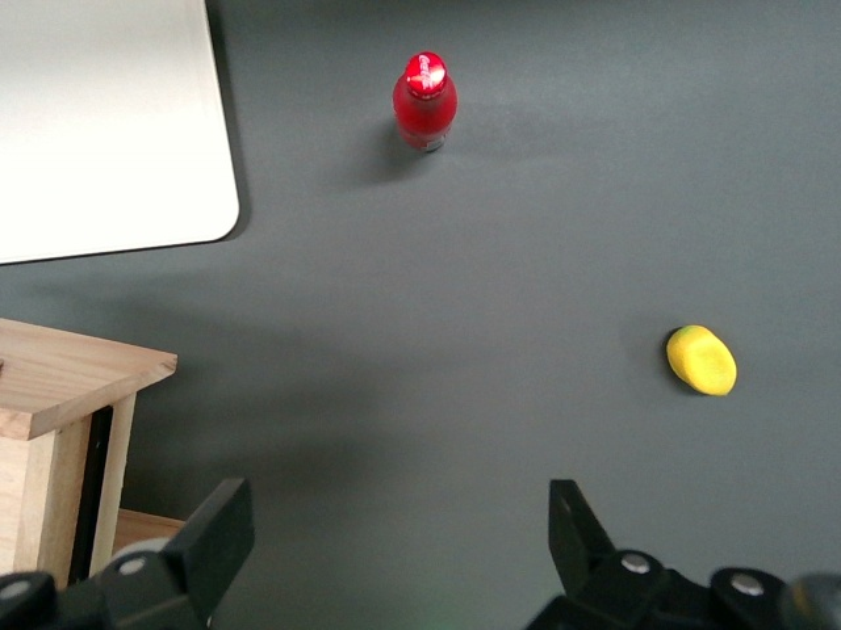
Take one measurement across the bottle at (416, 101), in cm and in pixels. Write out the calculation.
True size ≈ 4.9 cm
Edge pixels: (393, 101), (456, 101)
Size in pixels = 456 - 393 = 63 px
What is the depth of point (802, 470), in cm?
59.9
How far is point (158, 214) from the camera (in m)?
0.524
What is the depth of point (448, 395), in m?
0.568
